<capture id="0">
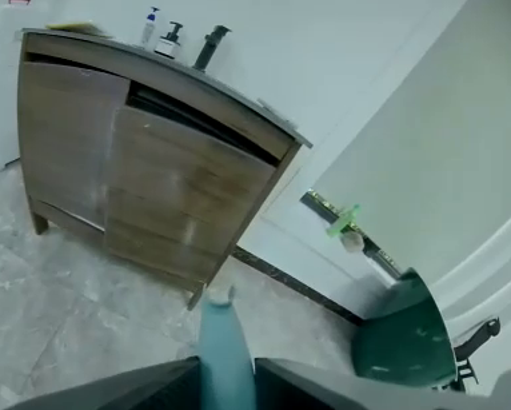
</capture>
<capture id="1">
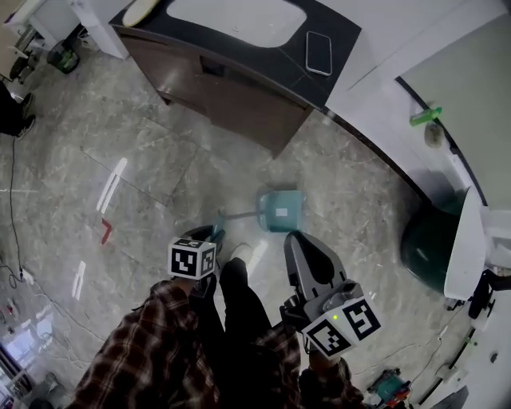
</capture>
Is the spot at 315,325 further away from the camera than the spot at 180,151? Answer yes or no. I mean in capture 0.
yes
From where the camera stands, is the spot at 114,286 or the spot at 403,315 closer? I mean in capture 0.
The spot at 114,286 is closer to the camera.
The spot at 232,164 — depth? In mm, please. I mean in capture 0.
I'd estimate 460 mm.
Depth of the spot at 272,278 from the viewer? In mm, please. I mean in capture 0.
About 1272 mm.
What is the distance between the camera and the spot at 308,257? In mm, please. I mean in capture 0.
Maybe 1187 mm.
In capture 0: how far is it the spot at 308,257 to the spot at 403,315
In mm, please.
approx 679 mm
